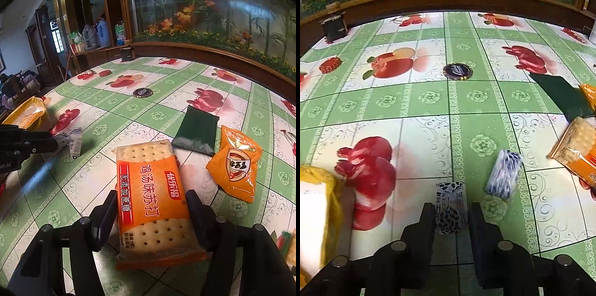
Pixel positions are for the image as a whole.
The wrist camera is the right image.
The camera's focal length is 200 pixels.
Estimate the distance from the camera to the small spotted packet at (449,207). Measure in centimetres.
12.0 cm
Please report the distance between the lens and the table at (429,114). Measure in centimetres.
19.3 cm
How far is point (360,68) from where the picture was taken? Measure in centimetres.
25.5 cm
Compute the norm of the vector from the small spotted packet at (449,207) to point (373,32). Measure in centimetres.
39.5 cm
Tell me by how much point (488,57) is farther from the camera than point (451,152). Measure in centimetres.
9.6 cm
